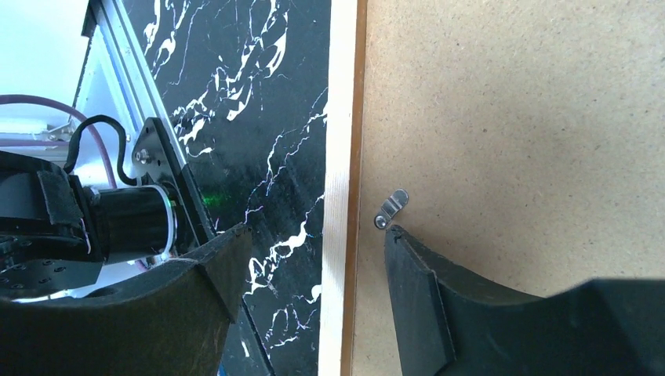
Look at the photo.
If you stretched a string from the metal clip @ (390, 210) straight to the point at (173, 179), how long would it be in cm? 22.6
Taking 30 centimeters as the threshold, is the point at (497, 207) beyond it from the camera? Return a boolean. false
Which one is more distant from the lens: the metal clip @ (390, 210) or the point at (503, 319)? metal clip @ (390, 210)
Depth order question: does the point at (248, 166) come after the point at (173, 179) going away from the camera? Return a boolean. false
Is the point at (393, 178) farther from the camera than the point at (317, 291)? Return a boolean. false
